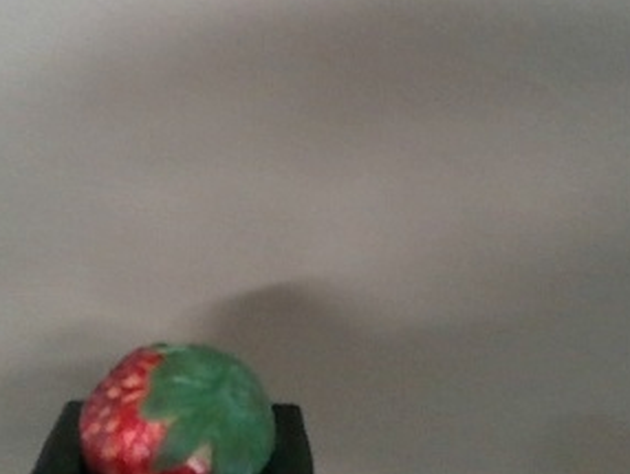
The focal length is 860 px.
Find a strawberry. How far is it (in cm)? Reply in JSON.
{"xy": [177, 422], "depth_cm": 12.7}
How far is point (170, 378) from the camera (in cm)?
13.2
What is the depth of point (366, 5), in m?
0.17
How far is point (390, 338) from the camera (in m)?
0.18
